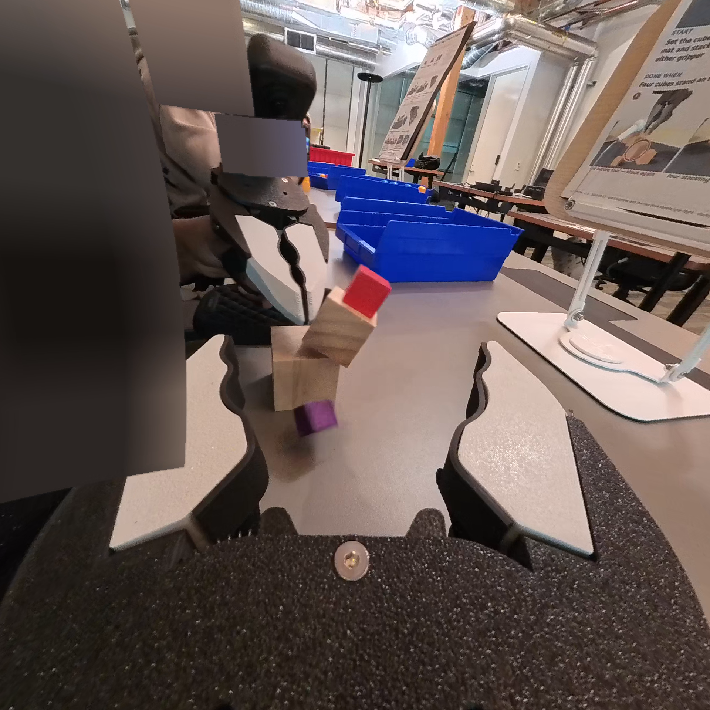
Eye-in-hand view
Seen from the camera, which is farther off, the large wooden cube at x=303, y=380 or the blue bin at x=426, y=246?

The blue bin.

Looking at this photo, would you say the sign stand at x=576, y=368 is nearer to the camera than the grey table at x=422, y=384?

No.

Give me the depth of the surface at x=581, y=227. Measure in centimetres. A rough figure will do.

Around 174 cm.

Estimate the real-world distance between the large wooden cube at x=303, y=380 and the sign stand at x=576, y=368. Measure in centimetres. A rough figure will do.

Around 33 cm.

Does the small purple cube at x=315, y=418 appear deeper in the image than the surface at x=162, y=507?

Yes.

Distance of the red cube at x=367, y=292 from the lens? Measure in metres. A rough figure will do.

Around 0.18 m.

